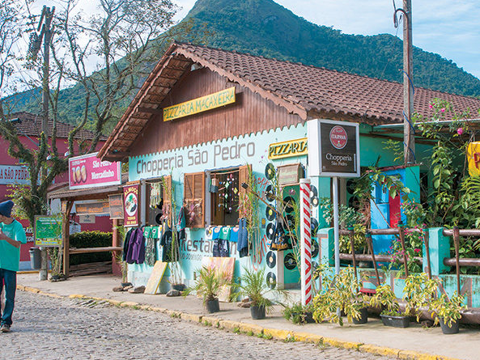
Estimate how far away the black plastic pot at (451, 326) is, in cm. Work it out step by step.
Endpoints: (439, 323), (459, 323)
Actual size ≈ 25.2 cm
Size in pixels = 459 - 439 = 20 px
Focal length ≈ 550 px
Depth = focal length * actual size / size in pixels = 550 * 25.2 / 20 = 693.0 cm
